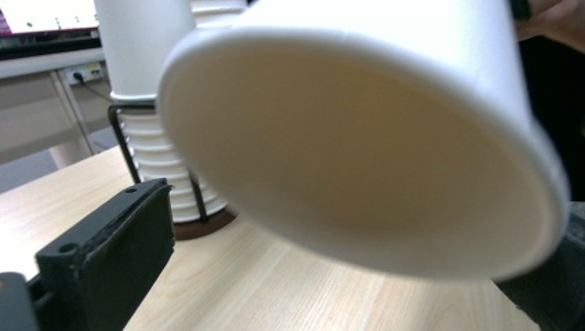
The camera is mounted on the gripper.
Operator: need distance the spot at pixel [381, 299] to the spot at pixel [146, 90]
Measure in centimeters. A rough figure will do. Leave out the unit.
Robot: 23
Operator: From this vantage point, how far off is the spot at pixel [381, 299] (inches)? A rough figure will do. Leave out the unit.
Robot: 8
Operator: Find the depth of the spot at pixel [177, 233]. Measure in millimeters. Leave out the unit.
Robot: 276
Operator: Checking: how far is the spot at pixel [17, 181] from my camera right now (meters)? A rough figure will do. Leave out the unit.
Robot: 1.52
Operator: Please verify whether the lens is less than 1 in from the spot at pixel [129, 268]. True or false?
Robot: False.
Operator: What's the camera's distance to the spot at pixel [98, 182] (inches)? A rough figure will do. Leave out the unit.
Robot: 16
